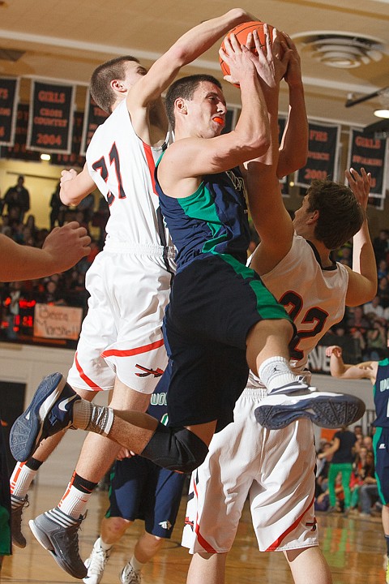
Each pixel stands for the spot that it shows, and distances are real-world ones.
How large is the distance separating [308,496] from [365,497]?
11852 mm

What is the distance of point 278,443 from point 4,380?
11.7m

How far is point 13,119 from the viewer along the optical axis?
48.7 feet

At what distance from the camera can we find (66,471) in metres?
15.1

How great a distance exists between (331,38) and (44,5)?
4.69 m

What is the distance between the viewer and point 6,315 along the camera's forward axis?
15250mm

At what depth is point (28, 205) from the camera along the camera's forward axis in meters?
18.7

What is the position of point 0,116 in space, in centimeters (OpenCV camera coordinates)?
(-359, -324, 1485)

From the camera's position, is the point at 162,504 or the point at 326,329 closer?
the point at 326,329

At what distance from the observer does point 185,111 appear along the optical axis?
396 cm

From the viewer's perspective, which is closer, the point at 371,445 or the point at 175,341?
the point at 175,341

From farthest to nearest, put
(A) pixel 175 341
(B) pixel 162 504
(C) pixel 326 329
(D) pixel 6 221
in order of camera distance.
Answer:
1. (D) pixel 6 221
2. (B) pixel 162 504
3. (C) pixel 326 329
4. (A) pixel 175 341

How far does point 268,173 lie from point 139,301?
110cm

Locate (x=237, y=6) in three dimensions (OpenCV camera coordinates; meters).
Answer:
(0.66, -4.34, 12.25)

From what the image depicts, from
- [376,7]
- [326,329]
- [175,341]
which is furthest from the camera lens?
[376,7]

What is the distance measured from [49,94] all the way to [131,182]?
445 inches

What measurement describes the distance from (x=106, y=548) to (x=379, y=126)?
12128 millimetres

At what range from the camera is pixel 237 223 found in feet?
11.8

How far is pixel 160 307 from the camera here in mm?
4473

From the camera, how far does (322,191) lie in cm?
423

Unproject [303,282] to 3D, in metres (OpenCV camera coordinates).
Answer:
(0.55, -0.05, 4.05)

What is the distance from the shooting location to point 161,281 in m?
4.51

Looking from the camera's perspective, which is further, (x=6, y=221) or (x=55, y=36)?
(x=6, y=221)
